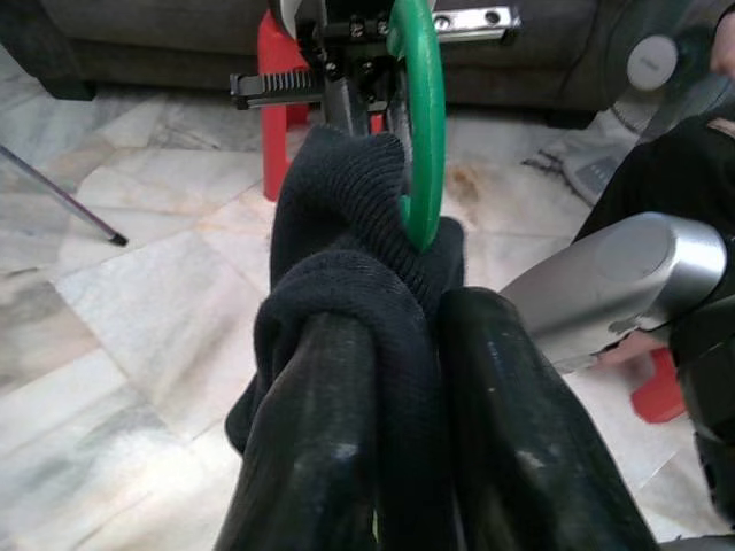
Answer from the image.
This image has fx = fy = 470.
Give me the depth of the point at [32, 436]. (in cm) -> 86.3
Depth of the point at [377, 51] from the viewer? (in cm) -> 17.0
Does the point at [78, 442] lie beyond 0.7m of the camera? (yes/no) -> Yes.
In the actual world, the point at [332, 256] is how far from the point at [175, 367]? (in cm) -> 97.3
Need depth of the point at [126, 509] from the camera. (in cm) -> 80.2
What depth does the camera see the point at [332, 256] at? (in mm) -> 81
